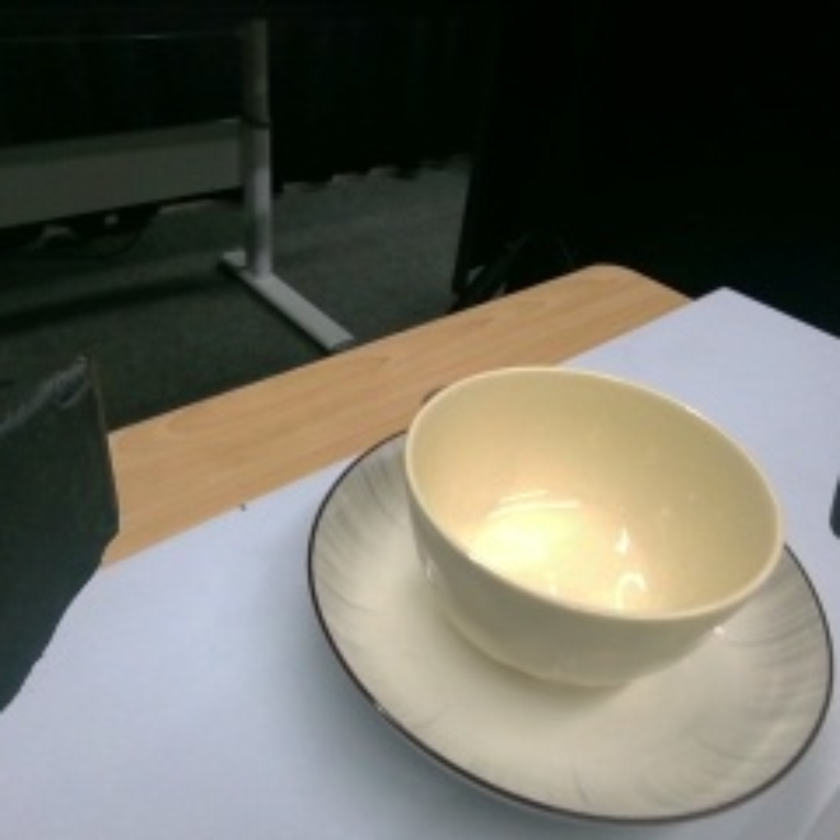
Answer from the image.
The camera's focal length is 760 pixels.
[request] Ignore everything else; how wide is the bowl?
[reply] Probably around 11 centimetres.
[request] which one closer to camera, the bowl or the white saucer?
[reply] The white saucer, I think.
